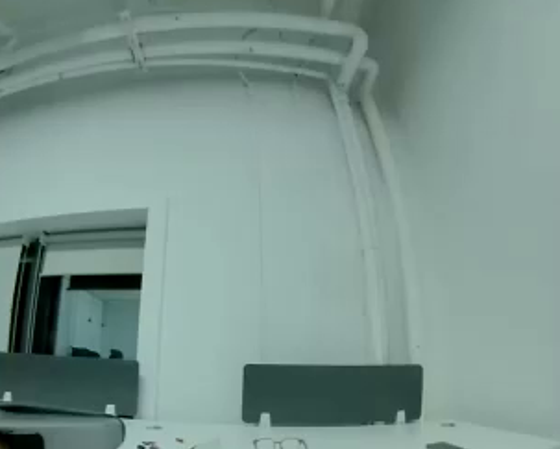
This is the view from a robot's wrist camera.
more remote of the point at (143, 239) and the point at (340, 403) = The point at (143, 239).
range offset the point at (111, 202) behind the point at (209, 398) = 0.36m.
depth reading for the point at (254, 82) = 2.10m.
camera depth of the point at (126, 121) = 1.73m.
